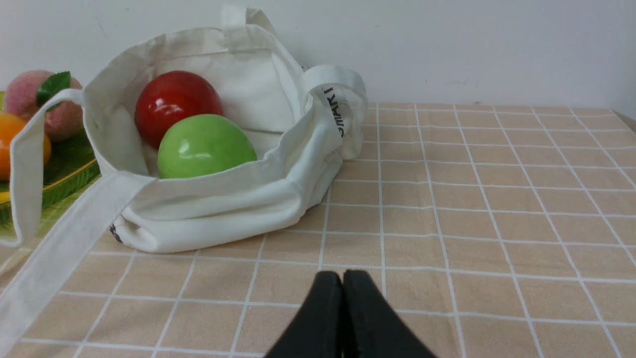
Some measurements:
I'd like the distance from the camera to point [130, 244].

Approx. 13.3 inches.

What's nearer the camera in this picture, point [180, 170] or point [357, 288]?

Point [357, 288].

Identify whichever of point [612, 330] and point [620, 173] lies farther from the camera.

Point [620, 173].

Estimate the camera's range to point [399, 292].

Approx. 12.9 inches.

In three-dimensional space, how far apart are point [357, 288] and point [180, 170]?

Approx. 10.7 inches.

